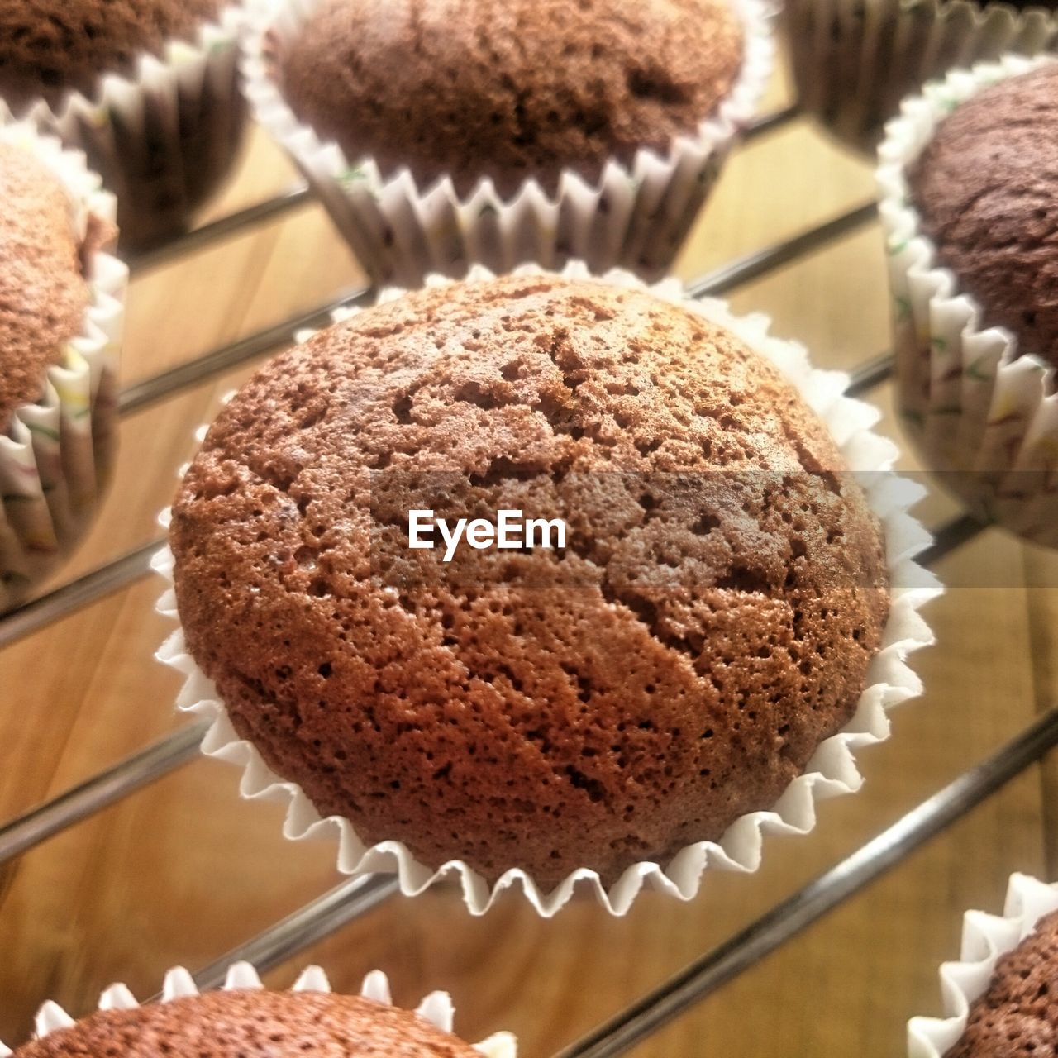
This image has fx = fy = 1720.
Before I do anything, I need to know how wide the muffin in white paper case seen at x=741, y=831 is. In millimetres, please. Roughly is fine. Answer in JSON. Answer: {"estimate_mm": 63}
